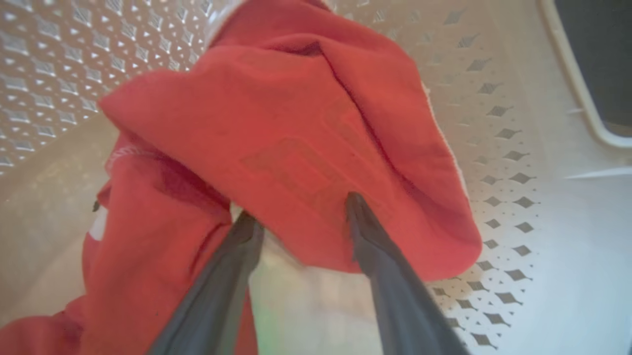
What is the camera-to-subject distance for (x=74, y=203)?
0.138m

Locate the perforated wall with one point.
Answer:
(498, 163)

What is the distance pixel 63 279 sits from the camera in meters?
0.135

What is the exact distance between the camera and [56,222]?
13.4 centimetres

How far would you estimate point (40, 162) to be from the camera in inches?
4.87

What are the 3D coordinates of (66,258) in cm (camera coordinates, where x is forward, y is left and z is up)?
(13.6, 14.6, -5.1)

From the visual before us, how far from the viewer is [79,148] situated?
0.446ft

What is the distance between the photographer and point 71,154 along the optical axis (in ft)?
0.437

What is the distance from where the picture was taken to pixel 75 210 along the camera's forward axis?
138 millimetres

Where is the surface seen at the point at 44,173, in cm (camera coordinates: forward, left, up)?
(12.6, 14.8, -0.1)

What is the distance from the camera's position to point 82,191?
139 millimetres
